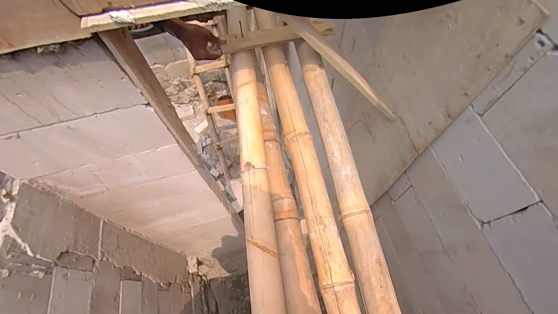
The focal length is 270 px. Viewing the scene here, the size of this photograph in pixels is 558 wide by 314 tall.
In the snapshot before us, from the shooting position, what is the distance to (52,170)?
0.833m

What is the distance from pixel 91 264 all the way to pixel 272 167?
94.1cm

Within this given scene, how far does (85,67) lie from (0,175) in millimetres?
638

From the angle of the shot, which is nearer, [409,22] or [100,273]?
[409,22]

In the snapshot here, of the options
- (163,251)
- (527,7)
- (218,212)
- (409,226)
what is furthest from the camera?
(163,251)

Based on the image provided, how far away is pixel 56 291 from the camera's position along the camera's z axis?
2.876 ft

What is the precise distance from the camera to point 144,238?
1533mm

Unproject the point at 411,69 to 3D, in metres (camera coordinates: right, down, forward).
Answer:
(0.396, -0.260, 0.796)

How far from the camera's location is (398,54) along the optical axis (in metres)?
0.841

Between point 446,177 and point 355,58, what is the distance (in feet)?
2.195

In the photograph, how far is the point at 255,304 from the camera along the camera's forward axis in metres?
0.488

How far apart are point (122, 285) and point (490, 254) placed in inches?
56.89

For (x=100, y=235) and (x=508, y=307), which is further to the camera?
(x=100, y=235)

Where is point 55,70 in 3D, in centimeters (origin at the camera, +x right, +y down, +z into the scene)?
(-45.2, -17.4, 54.2)

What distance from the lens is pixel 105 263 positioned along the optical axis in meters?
1.170

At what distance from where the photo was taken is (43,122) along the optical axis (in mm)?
658

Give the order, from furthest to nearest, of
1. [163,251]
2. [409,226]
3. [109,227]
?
[163,251]
[109,227]
[409,226]

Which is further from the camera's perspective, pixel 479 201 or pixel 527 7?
pixel 479 201

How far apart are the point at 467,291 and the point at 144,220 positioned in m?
1.345

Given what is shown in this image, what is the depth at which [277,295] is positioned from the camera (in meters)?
0.498

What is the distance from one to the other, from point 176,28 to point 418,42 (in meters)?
0.645

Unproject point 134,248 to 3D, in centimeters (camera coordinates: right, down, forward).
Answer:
(-76.6, 48.5, 141.5)

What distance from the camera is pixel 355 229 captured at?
0.543 meters
